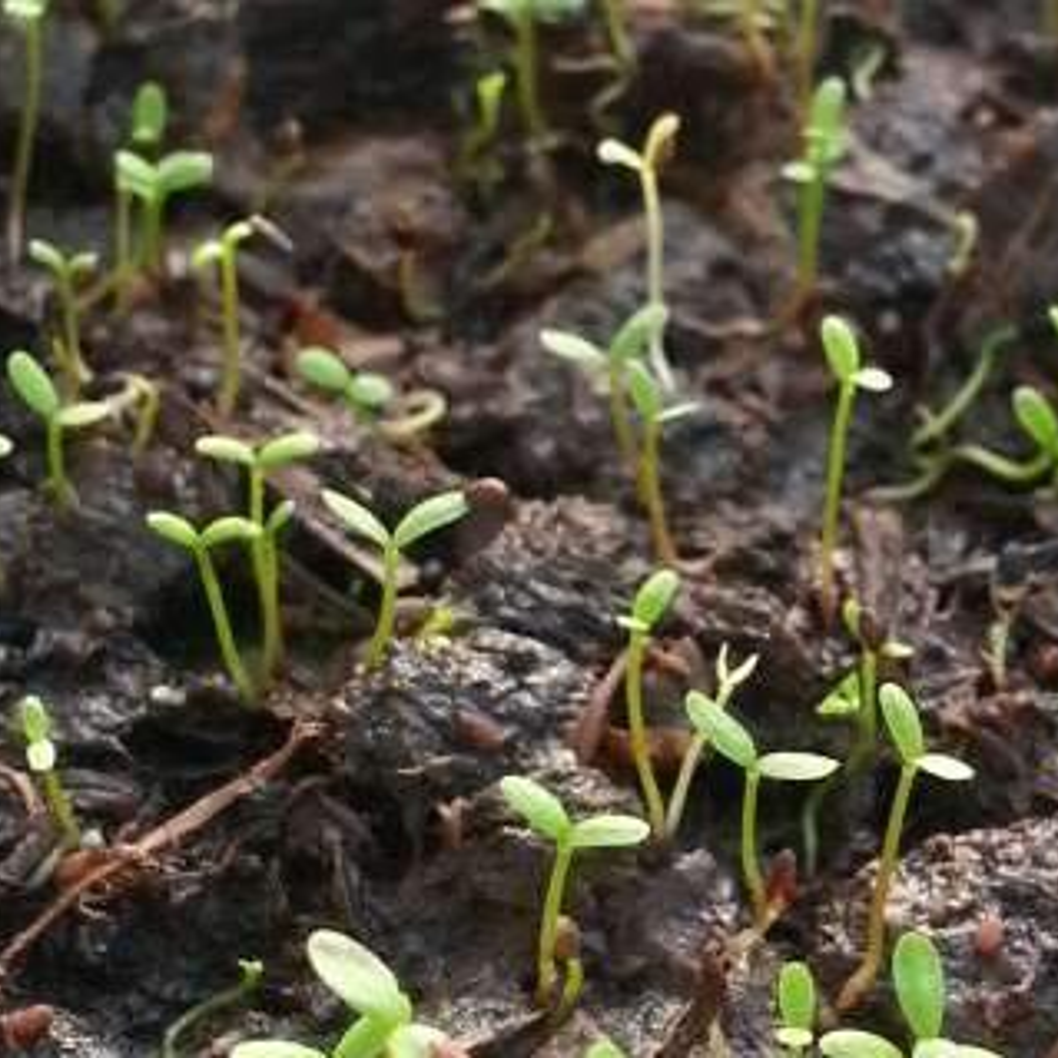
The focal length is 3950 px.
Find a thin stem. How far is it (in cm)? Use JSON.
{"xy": [641, 734], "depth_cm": 34.7}
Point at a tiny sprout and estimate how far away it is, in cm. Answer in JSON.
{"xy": [893, 830], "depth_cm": 33.6}
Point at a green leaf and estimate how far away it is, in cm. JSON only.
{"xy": [920, 983], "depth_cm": 31.8}
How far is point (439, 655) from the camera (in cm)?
35.3
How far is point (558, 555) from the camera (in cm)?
36.9
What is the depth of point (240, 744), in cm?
35.9
